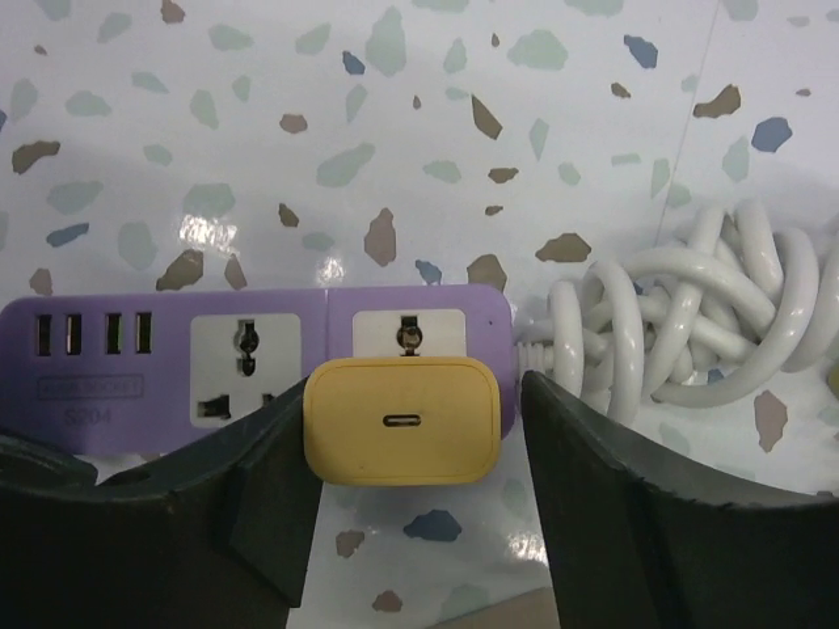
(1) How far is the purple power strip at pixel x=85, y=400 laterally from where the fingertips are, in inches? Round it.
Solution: 4in left.
